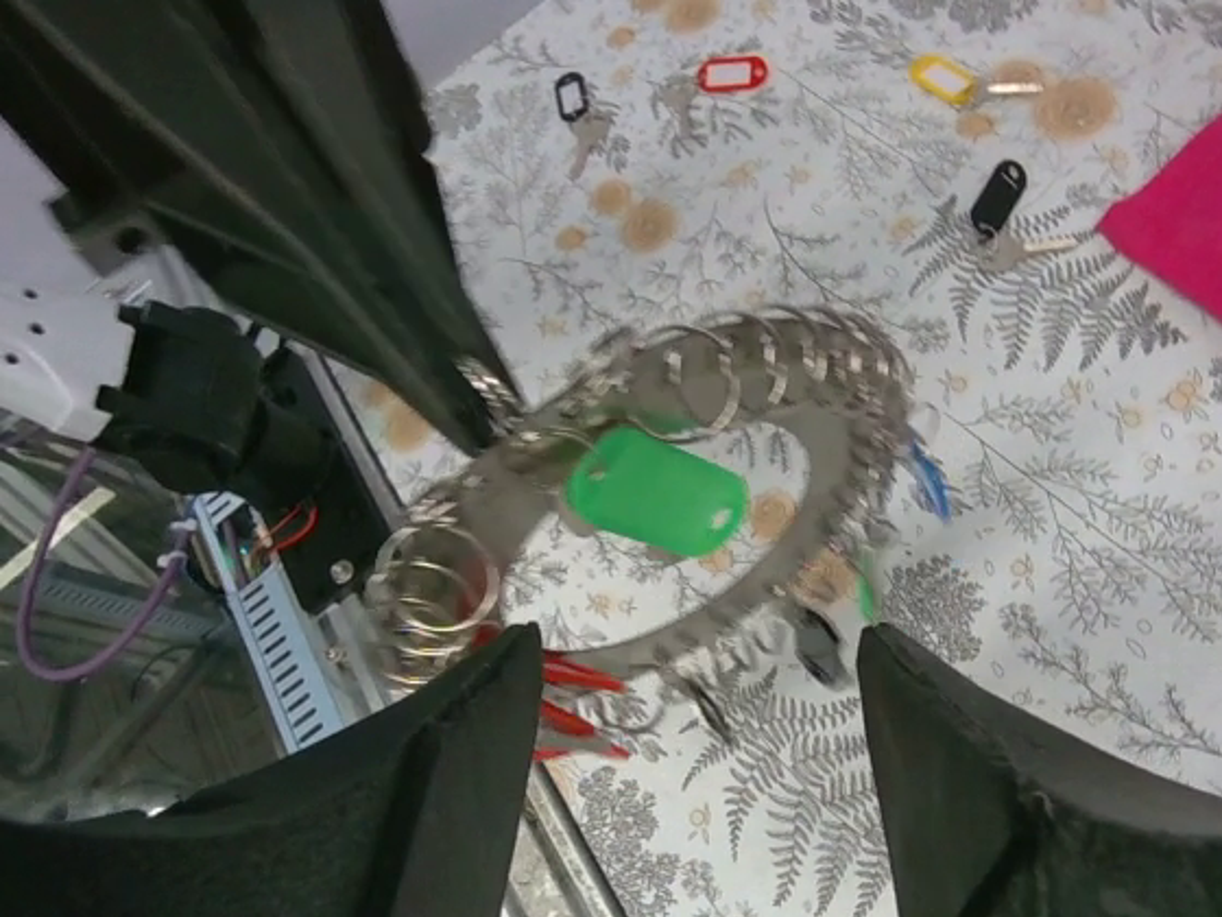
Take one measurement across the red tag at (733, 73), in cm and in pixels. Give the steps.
Actual size ≈ 4.8 cm
Opposite edges: (697, 77), (766, 71)
Size in the image = √((766 − 697)² + (77 − 71)²) = 69 px
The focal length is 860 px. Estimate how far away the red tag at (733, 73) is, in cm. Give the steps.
Depth = focal length × actual size ÷ size in the image = 860 × 4.8 ÷ 69 = 59.8 cm
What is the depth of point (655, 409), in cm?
15.8
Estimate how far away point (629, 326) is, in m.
0.542
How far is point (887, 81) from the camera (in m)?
0.539
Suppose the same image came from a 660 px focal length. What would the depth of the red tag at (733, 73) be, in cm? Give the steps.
Depth = focal length × actual size ÷ size in the image = 660 × 4.8 ÷ 69 = 45.9 cm
